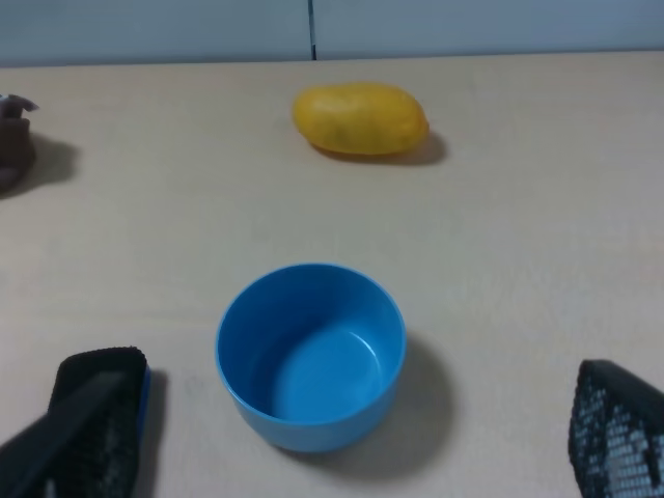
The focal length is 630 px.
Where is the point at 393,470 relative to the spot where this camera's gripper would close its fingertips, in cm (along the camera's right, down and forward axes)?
(3.3, 10.2, 26.1)

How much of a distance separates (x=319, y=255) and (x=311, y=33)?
11.14 inches

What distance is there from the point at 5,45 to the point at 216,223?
0.35 m

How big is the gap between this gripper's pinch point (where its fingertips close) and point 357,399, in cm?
29.5

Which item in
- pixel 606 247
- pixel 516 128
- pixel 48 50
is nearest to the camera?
pixel 606 247

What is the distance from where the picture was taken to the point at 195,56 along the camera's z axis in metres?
0.68

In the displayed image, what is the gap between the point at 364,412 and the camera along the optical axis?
13.59 inches

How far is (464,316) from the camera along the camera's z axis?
17.74 inches

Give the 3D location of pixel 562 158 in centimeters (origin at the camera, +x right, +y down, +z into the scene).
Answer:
(19.9, -8.0, 55.6)

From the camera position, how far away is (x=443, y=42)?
2.181 feet

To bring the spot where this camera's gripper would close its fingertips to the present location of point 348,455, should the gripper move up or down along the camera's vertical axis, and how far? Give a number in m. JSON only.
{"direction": "down", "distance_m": 0.096}

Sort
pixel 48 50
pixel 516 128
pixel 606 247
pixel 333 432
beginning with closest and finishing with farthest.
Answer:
1. pixel 333 432
2. pixel 606 247
3. pixel 516 128
4. pixel 48 50

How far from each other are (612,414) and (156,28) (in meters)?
0.65

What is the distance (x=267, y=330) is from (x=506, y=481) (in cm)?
17.6

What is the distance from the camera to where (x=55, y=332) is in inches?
17.95

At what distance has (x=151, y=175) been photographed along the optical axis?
562 millimetres

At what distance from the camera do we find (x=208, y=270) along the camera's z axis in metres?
0.49

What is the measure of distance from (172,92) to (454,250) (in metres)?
0.34

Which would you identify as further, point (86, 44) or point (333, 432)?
point (86, 44)

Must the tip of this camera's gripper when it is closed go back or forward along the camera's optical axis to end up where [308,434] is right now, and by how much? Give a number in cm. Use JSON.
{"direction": "forward", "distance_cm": 22.5}

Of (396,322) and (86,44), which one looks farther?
(86,44)

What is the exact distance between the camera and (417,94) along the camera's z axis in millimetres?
625

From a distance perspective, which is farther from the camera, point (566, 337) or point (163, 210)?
point (163, 210)

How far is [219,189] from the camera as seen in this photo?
54.7 centimetres

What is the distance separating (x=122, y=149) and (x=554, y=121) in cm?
39.9

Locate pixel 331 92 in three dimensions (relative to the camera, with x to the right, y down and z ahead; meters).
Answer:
(-0.002, -0.134, 0.540)

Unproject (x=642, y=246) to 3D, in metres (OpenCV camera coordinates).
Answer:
(0.235, -0.003, 0.486)
